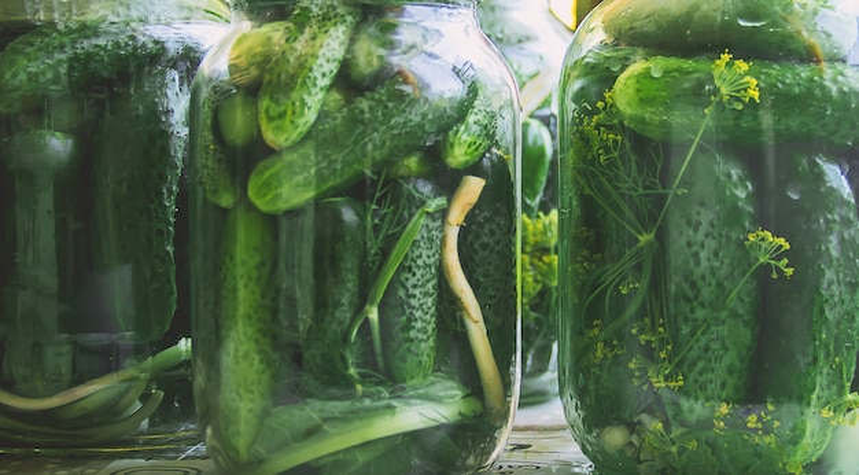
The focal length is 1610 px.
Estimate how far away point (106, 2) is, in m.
0.81
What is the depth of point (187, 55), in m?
0.83
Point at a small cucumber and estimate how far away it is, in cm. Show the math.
Position in the image: (708, 279)
Opposite edges: (708, 150), (711, 424)
Span in the image = √((711 − 708)² + (424 − 150)²) = 274 px
Physical span ≈ 12.1 cm
Depth = focal length × physical span ÷ span in the image = 1610 × 12.1 ÷ 274 = 71.1 cm
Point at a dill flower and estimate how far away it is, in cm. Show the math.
Position in the image: (733, 83)
Opposite edges: (721, 55), (743, 105)
Span in the image = √((743 − 721)² + (105 − 55)²) = 55 px
Physical span ≈ 2.4 cm
Depth = focal length × physical span ÷ span in the image = 1610 × 2.4 ÷ 55 = 70.3 cm
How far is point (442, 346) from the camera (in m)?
0.72
